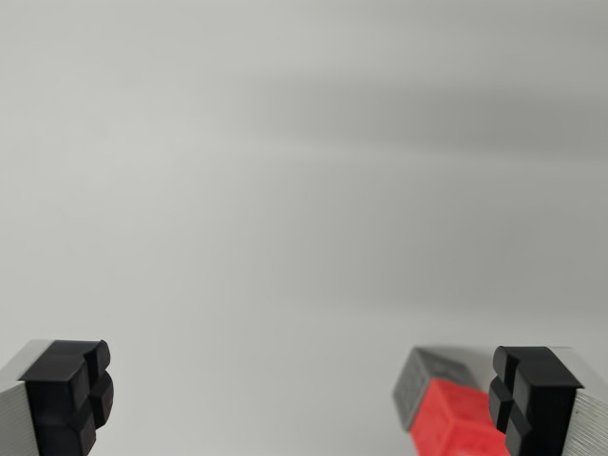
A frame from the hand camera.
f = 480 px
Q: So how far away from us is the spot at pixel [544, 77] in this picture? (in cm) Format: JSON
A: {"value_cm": 39.2}
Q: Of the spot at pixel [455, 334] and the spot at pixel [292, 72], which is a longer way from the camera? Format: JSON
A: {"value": "spot at pixel [455, 334]"}
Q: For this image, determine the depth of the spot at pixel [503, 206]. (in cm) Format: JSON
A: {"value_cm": 41.9}
